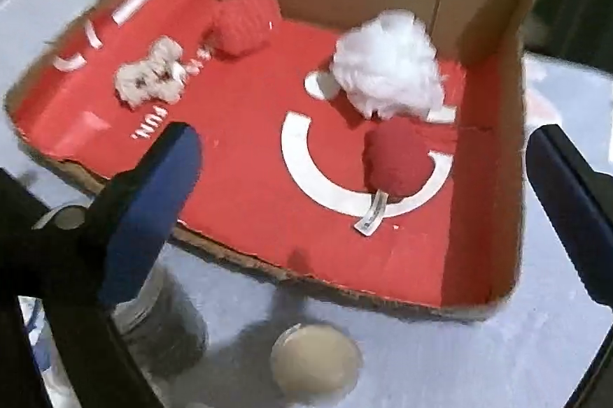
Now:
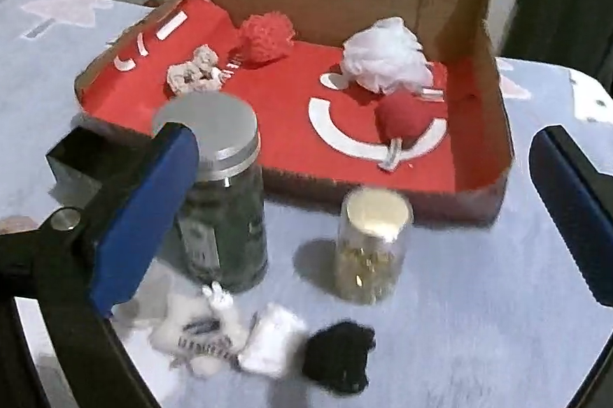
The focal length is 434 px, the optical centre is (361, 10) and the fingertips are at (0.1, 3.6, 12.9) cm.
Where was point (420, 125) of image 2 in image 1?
[413, 181]
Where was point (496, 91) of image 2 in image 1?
[518, 129]
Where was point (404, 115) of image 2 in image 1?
[396, 163]
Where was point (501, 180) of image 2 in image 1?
[499, 299]
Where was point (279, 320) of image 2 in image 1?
out of view
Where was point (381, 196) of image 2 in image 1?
[324, 346]
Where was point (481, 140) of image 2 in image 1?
[489, 204]
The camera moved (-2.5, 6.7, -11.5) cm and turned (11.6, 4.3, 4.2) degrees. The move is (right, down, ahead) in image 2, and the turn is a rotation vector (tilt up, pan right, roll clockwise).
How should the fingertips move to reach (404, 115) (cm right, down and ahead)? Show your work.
Same point in image 1: (396, 163)
Lens distortion: small
Corrected for the turn = (396, 163) rotated by (-11.6, -4.3, -4.2) degrees = (381, 268)
Shift in y = 268 - 115 = 153 px
Pixels from centre = 268 - 10 = 258 px
Depth = (focal length * move down - pixels from centre * move ahead) / shift = (434 * 6.7 - 258 * (-11.5)) / 153 = (2907.8 - (-2967)) / 153 = 5874.8 / 153 = 38.4 cm
Right of the camera ≈ 3.9 cm
Down from the camera ≈ 9.6 cm
Offset = (right, down, depth) - fingertips = (3.9, 9.6, 38.4) - (0.1, 3.6, 12.9) = (3.8, 6.0, 25.5) cm
If I closed now, would that point be between the fingertips? no
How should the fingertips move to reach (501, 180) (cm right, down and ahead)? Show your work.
Same point in image 1: (499, 299)
Lens distortion: too large to triangulate
Depth by eye ≈ 26.5 cm
Right of the camera ≈ 9.4 cm
Down from the camera ≈ 11.5 cm
Offset = (right, down, depth) - fingertips = (9.4, 11.5, 26.5) - (0.1, 3.6, 12.9) = (9.3, 7.9, 13.6) cm
If I closed now, would that point be between the fingertips? no
